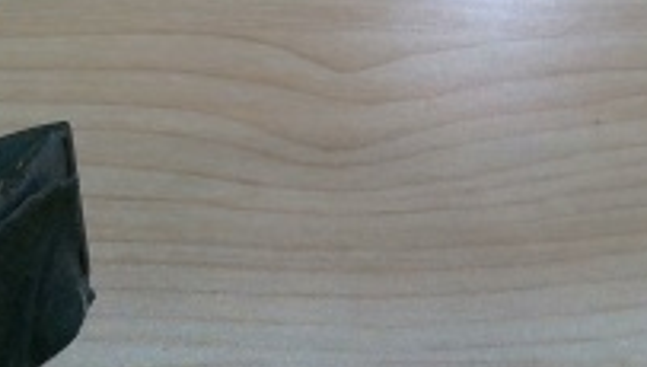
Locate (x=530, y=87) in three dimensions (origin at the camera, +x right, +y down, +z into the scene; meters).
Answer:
(0.049, -0.023, 0.162)

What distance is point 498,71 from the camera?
0.542ft

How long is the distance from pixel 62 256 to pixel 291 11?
4.26 inches

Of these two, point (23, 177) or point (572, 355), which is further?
point (572, 355)

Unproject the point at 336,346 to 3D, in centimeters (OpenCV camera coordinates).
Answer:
(0.2, 2.8, 12.3)

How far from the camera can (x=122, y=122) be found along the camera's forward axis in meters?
0.15

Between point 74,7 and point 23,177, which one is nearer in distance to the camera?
point 23,177

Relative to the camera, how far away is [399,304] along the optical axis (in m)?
0.13

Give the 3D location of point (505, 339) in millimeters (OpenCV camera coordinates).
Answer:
(32, 28, 124)

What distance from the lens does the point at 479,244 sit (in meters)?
0.14

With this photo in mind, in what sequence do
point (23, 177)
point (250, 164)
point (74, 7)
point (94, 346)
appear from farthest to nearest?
point (74, 7)
point (250, 164)
point (94, 346)
point (23, 177)

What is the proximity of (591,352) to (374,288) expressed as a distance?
0.131 feet

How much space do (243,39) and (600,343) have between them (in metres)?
0.10

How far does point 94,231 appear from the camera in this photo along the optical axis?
13.6 cm

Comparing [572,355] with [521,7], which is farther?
[521,7]

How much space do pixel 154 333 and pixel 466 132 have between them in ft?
0.26

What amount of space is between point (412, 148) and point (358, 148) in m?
0.01

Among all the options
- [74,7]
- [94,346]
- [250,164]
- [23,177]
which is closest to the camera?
[23,177]

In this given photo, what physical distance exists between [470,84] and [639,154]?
0.133ft

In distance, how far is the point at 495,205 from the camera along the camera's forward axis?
0.14 metres

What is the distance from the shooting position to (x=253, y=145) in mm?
149

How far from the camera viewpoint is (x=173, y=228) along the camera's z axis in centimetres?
13.7

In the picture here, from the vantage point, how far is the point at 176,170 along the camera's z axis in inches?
5.71
